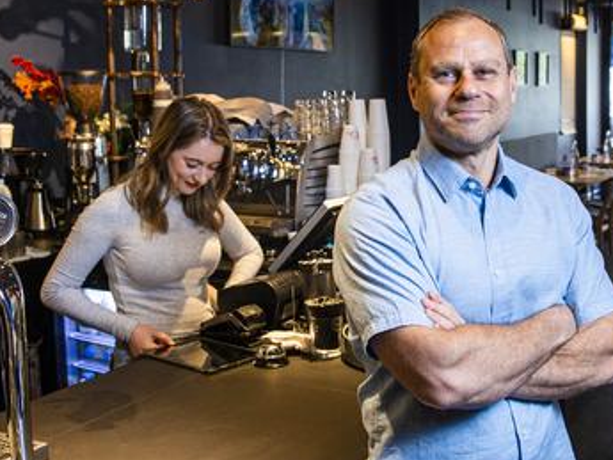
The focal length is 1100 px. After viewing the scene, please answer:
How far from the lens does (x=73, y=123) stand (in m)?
5.97

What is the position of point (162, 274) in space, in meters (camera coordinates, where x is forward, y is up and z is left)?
(3.46, -0.14, 0.44)

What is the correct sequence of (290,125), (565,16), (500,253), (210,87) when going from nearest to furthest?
(500,253) → (290,125) → (210,87) → (565,16)

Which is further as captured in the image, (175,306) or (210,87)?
(210,87)

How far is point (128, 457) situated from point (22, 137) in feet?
14.2

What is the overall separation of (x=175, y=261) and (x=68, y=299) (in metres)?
0.34

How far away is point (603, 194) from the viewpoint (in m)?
11.5

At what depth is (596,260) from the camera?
209 cm

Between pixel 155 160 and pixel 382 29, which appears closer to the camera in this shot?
pixel 155 160

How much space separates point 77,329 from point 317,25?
5.02 m

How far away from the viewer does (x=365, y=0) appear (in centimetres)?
1024

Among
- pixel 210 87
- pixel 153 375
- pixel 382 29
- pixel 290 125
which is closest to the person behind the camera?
pixel 153 375

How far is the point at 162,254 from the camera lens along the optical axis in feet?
11.3

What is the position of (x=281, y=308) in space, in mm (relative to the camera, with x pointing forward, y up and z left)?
(3308, -234, 74)

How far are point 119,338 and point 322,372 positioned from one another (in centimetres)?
73

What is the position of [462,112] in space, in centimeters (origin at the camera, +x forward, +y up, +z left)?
(190, 20, -27)

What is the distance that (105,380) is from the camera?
2.82m

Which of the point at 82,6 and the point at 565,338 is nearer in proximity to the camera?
the point at 565,338

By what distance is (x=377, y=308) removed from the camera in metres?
1.85

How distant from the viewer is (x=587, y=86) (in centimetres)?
1684

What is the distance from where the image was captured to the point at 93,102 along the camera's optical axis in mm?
5934

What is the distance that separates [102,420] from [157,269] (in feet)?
3.32

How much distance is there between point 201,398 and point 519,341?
101cm
